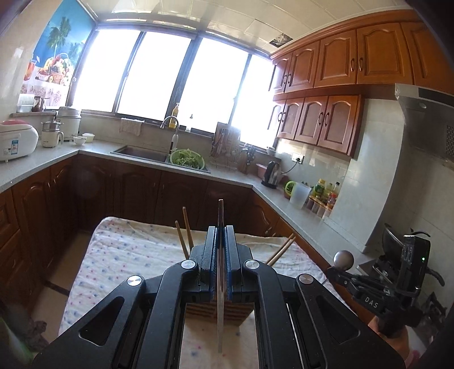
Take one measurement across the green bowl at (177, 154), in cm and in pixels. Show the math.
Physical span ~ 30.5 cm
Opposite edges: (170, 154), (204, 161)
Span in the image = sqrt((204 - 170)**2 + (161 - 154)**2) = 35 px
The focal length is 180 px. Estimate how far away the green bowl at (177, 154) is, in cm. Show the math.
Depth = focal length * physical span / span in the image = 180 * 30.5 / 35 = 156.9 cm
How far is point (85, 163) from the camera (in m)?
1.046
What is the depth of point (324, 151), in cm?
134.4
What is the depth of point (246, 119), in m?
1.969
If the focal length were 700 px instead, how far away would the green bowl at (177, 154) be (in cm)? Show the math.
Depth = focal length * physical span / span in the image = 700 * 30.5 / 35 = 610.0 cm
